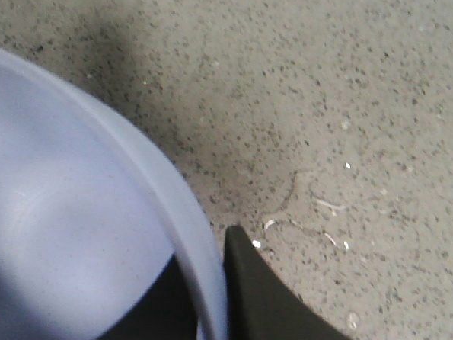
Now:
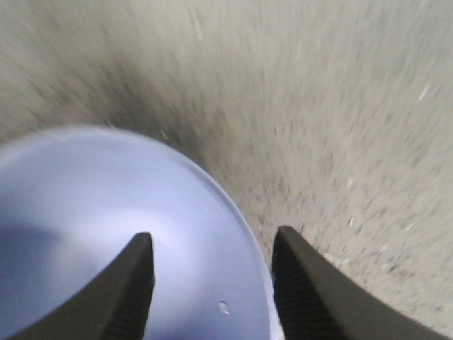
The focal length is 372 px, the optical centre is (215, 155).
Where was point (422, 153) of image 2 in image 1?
[422, 91]
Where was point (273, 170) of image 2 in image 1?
[263, 116]
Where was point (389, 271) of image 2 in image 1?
[389, 217]
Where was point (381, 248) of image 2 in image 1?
[381, 193]
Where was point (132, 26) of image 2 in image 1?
out of view
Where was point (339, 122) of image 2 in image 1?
[332, 62]
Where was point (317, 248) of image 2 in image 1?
[310, 196]
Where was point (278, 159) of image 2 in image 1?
[267, 105]
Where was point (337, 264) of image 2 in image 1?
[333, 212]
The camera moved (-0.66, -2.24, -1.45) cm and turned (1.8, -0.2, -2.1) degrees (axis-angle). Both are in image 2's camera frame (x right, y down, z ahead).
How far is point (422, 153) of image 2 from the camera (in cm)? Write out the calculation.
In image 1: (422, 91)
Lens distortion: small
Corrected for the turn = (422, 91) rotated by (-1.8, 0.2, 2.1) degrees = (425, 110)
Parallax in y = 110 − 153 = -43 px
Pixels from centre = 110 − 155 = -45 px
Depth = (focal length × move down − pixels from centre × move ahead) / parallax = (372 × (-2.24) − (-45) × (-1.45)) / (-43) = (-833.28 − 65.25) / (-43) = -898.53 / (-43) = 20.9 cm
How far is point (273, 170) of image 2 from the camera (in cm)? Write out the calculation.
In image 1: (263, 116)
Lens distortion: small
Corrected for the turn = (263, 116) rotated by (-1.8, 0.2, 2.1) degrees = (265, 130)
Parallax in y = 130 − 170 = -40 px
Pixels from centre = 130 − 155 = -25 px
Depth = (focal length × move down − pixels from centre × move ahead) / parallax = (372 × (-2.24) − (-25) × (-1.45)) / (-40) = (-833.28 − 36.25) / (-40) = -869.53 / (-40) = 21.7 cm
